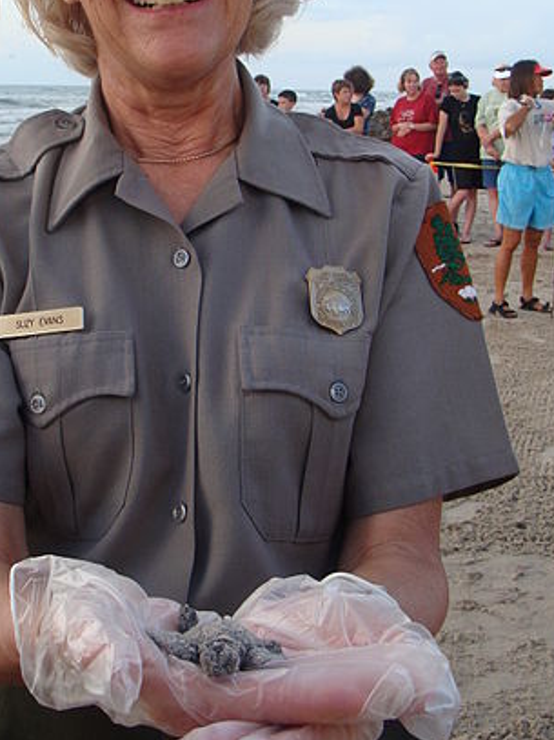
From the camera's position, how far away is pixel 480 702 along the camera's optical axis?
3.41 metres

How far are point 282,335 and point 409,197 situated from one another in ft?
1.11

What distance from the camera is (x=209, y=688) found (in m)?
1.46

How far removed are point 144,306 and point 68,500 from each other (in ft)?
1.03

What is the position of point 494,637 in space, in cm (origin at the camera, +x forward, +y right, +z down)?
(381, 68, 83)

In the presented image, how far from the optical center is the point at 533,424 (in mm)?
6016

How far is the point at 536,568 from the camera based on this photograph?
4.33 metres

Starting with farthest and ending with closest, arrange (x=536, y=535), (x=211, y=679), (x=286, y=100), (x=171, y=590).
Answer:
(x=286, y=100) > (x=536, y=535) > (x=171, y=590) > (x=211, y=679)

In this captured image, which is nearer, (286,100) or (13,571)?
(13,571)

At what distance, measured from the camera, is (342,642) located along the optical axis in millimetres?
1560

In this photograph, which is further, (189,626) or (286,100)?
(286,100)

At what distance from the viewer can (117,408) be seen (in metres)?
1.77

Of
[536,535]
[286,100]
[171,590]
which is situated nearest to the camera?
[171,590]

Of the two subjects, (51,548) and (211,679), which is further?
(51,548)

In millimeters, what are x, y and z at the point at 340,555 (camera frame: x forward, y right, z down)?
(1891, 99, 289)

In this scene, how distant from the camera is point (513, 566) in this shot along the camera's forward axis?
4.35m

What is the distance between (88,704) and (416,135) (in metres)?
11.3

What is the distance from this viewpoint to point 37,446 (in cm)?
178

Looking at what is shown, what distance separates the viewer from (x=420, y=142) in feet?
40.6

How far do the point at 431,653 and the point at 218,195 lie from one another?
80cm

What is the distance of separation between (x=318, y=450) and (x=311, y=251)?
1.03ft

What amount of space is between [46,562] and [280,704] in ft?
1.15

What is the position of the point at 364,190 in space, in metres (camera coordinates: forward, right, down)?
(1.94, 0.14, -0.29)
